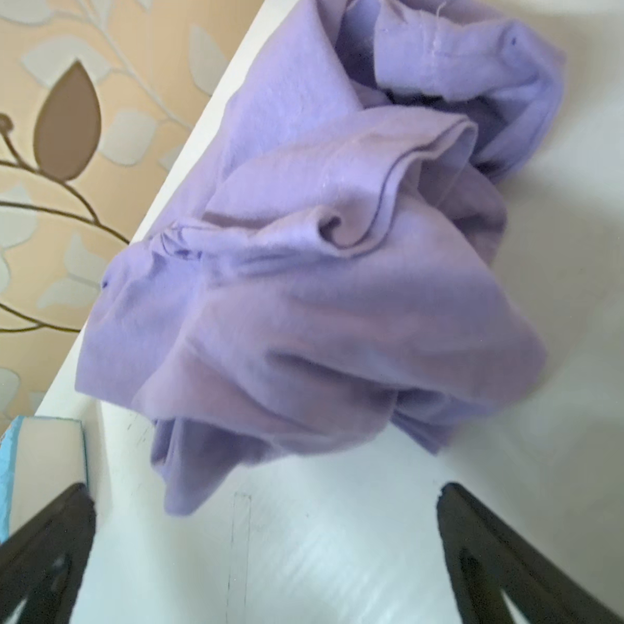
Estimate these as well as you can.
planar fingertip move to the cloth at (307,313) ... 0.014 m right, 0.042 m up
camera range to the cloth at (307,313) ... 0.096 m
